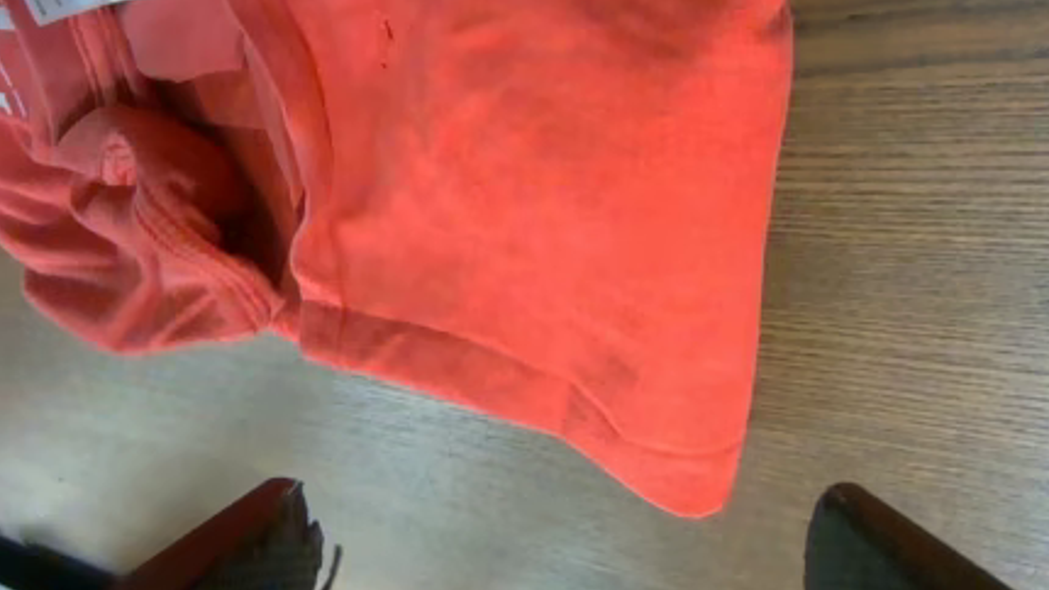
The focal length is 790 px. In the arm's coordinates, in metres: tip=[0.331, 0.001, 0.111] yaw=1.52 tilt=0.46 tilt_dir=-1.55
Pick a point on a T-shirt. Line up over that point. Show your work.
T-shirt: at (401, 149)
Where the gripper would land: (760, 211)
Error right in the image ≈ -0.092 m
Error up in the image ≈ 0.001 m
Image right, in the arm's axes = (cos(yaw), sin(yaw)) = (cos(1.52), sin(1.52)) = (0.051, 0.999)
Image up, in the arm's axes = (-sin(yaw), cos(yaw)) = (-0.999, 0.051)
Move = error right · image right + error up · image up = -0.092 · (0.051, 0.999) + 0.001 · (-0.999, 0.051) = (-0.006, -0.092) m
Goal = tip + move = (0.331, 0.001) + (-0.006, -0.092) = (0.325, -0.091) m
Length of the move = √((-0.006)² + (-0.092)²) = 0.092 m
Lined up already (within 0.02 m)? 0.092 ≥ 0.02, so no
